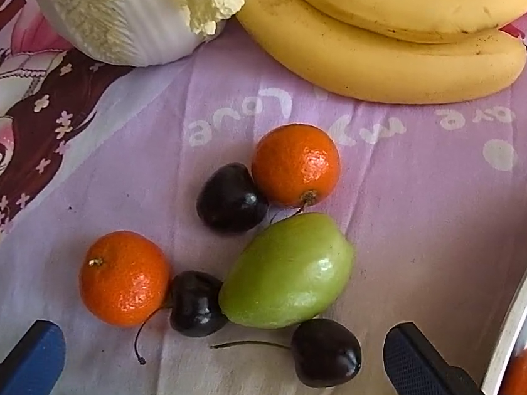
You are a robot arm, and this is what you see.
[request] Estimate the distance that separates the green fruit @ (292, 271) and the dark plum @ (229, 202).
[a] 4.2 cm [b] 9.0 cm
[reply] [a]
[request] distance camera the dark plum @ (229, 202)
[a] 16.0 cm [b] 25.0 cm
[reply] [a]
[request] Report the depth value at the green fruit @ (292, 271).
[a] 29.6 cm [b] 19.8 cm [c] 13.2 cm [d] 8.9 cm
[reply] [c]
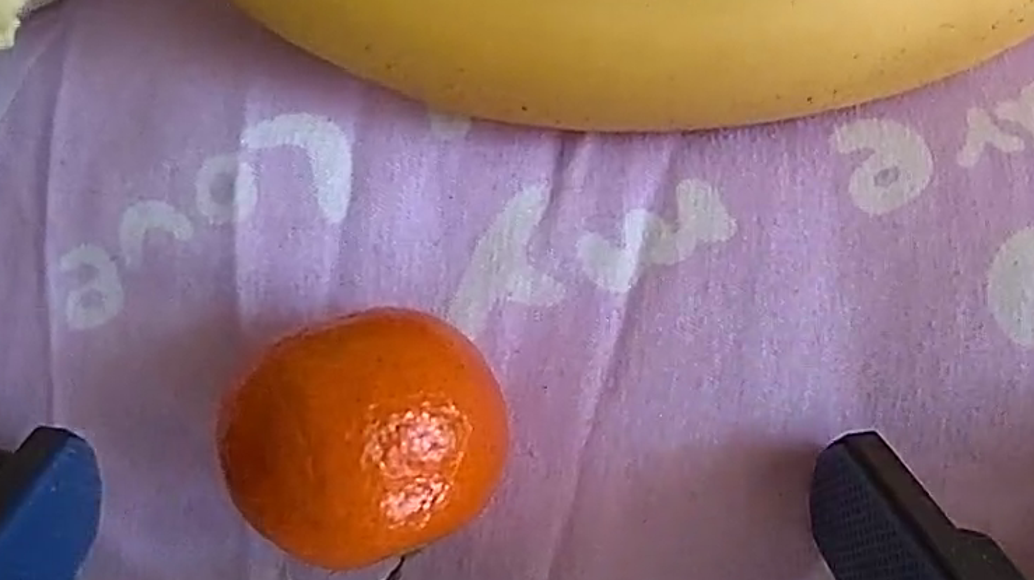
[request] distance camera the mandarin @ (365, 436)
[a] 5.9 cm [b] 9.5 cm [c] 15.4 cm
[reply] [b]
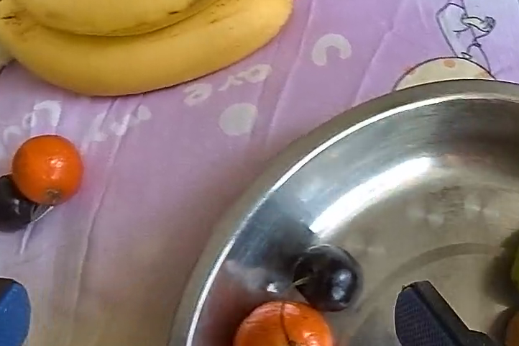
[request] distance camera the dark cherry @ (326, 273)
[a] 7.1 cm [b] 15.5 cm
[reply] [b]
